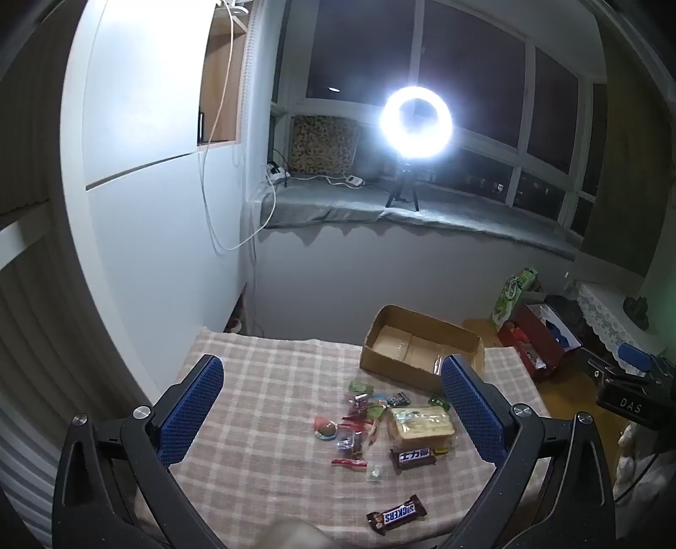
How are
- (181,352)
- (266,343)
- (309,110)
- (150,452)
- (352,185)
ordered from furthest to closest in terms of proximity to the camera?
(309,110), (352,185), (266,343), (181,352), (150,452)

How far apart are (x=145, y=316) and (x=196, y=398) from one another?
0.35 metres

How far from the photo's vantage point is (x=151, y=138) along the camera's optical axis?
0.28m

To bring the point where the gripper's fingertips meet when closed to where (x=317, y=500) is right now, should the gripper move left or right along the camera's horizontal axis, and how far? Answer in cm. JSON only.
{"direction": "left", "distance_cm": 2.3}

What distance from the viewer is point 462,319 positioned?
3.580 feet

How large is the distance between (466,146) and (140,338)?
1.84 m

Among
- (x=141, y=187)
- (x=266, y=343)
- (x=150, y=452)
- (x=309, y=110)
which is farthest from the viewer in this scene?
(x=309, y=110)

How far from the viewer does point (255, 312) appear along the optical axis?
41.60 inches

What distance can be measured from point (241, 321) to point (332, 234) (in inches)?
19.95

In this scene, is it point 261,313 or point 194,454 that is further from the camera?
point 261,313

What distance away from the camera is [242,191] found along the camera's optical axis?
79.3 centimetres

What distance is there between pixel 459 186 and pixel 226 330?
5.292 ft

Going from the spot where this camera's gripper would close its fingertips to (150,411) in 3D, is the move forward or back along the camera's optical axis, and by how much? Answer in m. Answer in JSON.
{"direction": "back", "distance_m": 0.067}

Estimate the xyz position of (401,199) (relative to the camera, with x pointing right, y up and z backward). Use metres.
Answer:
(0.281, 0.338, -1.012)

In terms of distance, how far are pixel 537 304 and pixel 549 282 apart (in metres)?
0.22

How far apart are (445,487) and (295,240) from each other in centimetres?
83.1

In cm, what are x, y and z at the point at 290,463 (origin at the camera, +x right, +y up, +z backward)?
(-6.7, -28.6, -33.1)

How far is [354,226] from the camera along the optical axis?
870 millimetres

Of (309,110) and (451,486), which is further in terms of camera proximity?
(309,110)

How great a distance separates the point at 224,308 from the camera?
742 millimetres

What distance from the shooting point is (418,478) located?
314 mm

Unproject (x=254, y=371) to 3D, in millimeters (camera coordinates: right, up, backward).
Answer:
(-157, -181, -483)

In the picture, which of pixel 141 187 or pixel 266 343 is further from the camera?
pixel 266 343

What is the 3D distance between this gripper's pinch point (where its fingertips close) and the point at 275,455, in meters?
0.33

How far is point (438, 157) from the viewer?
4.673 feet

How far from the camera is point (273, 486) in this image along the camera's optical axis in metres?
0.29

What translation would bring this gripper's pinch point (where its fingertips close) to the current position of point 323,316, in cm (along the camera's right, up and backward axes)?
(-3.8, -11.3, -93.5)
